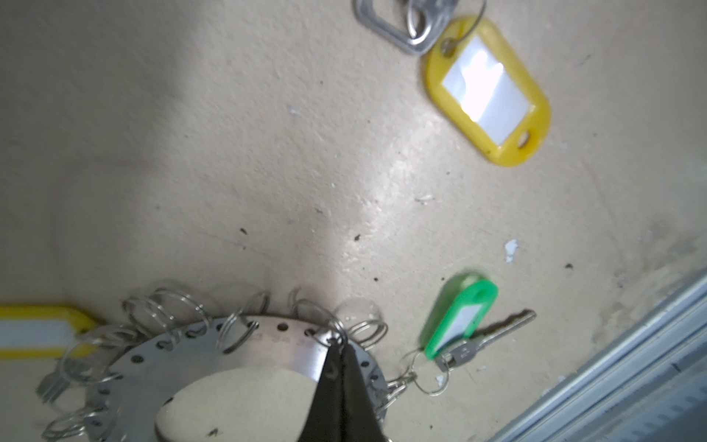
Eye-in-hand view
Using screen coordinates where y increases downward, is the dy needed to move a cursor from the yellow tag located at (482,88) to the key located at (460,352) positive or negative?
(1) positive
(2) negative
(1) positive
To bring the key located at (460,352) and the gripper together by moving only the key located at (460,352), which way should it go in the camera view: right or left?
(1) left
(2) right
(1) left
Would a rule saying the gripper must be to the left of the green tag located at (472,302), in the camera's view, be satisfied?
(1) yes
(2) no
(1) yes
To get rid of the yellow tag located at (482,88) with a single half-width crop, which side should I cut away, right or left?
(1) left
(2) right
(2) right
